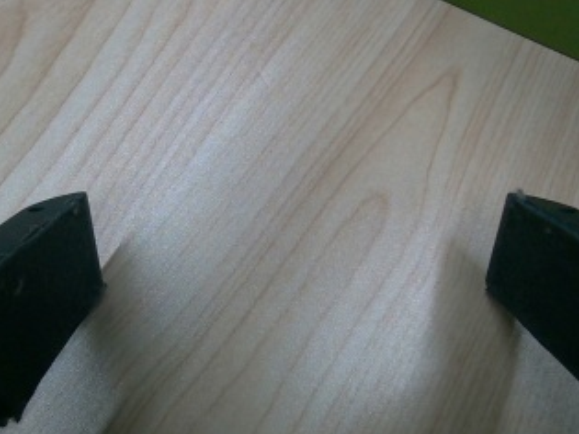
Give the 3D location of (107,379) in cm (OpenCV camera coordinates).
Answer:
(-4.6, 4.1, 9.7)

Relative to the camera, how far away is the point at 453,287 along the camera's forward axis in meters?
0.11

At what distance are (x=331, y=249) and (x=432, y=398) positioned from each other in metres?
0.04

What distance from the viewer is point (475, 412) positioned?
0.331 feet

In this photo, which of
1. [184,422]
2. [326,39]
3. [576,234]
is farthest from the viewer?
[326,39]

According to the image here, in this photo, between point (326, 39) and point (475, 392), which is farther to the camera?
point (326, 39)

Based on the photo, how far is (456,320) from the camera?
0.11 meters

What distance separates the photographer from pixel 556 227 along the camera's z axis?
0.07 metres

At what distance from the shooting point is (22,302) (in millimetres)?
62

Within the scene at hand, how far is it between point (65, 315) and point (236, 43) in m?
0.10

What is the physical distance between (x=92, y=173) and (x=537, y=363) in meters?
0.13

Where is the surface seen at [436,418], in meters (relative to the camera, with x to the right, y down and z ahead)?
(0.036, 0.050, 0.100)

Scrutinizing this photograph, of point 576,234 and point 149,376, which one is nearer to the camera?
point 576,234

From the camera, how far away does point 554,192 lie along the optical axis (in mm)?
124

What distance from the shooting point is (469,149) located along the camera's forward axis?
128mm

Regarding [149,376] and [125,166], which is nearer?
[149,376]

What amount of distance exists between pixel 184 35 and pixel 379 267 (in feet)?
0.34

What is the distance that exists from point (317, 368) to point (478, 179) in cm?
7.4

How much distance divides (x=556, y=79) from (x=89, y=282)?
0.16 metres

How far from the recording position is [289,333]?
10.5 centimetres

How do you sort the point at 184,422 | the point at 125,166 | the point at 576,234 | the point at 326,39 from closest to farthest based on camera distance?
the point at 576,234
the point at 184,422
the point at 125,166
the point at 326,39

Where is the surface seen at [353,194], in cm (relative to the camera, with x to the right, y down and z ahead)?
(1.9, -0.7, 12.0)

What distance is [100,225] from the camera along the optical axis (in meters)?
0.11
